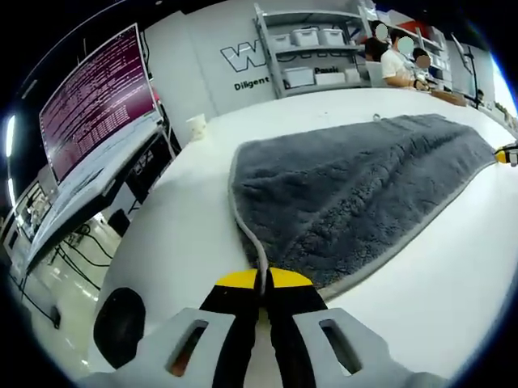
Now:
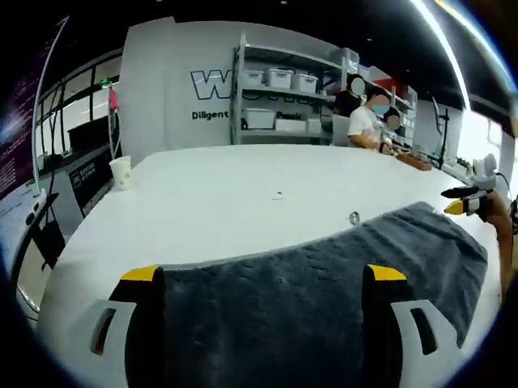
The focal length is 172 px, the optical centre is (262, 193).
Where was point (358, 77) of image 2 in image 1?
[380, 23]
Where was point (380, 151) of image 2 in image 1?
[415, 87]
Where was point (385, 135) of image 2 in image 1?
[418, 73]
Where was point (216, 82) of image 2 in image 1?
[248, 53]
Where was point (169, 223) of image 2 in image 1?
[249, 136]
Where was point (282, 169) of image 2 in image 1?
[324, 102]
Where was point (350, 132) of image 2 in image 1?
[385, 74]
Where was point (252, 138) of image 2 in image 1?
[297, 93]
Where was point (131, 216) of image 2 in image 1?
[217, 142]
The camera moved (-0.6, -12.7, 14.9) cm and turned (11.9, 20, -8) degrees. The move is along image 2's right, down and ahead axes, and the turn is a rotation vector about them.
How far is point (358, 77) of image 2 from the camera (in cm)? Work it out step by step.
In image 1: (380, 23)
Lens distortion: too large to triangulate
Estimated depth ≈ 155.9 cm
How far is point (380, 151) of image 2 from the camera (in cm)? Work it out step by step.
In image 1: (415, 87)
Lens distortion: too large to triangulate
Estimated depth ≈ 116.3 cm
